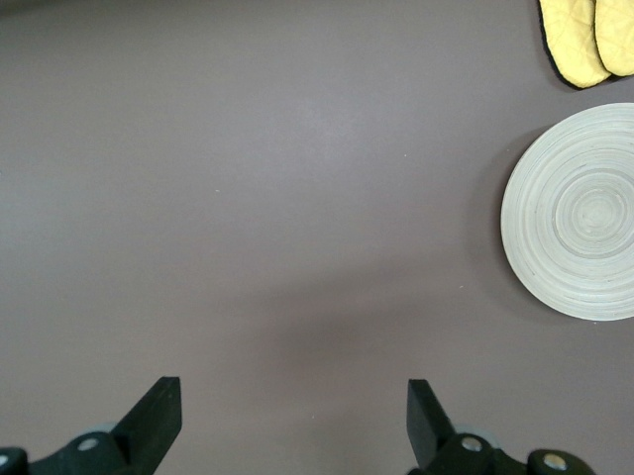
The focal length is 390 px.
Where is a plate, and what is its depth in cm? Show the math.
Position in the image: (567, 223)
Endpoints: (567, 119), (567, 314)
Span in the image = 314 − 119 = 195 px
True span ≈ 27.7 cm
Depth = focal length × true span / span in the image = 390 × 27.7 / 195 = 55.4 cm
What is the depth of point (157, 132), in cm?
56.4
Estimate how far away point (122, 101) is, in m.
0.56
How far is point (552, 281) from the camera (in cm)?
55.4
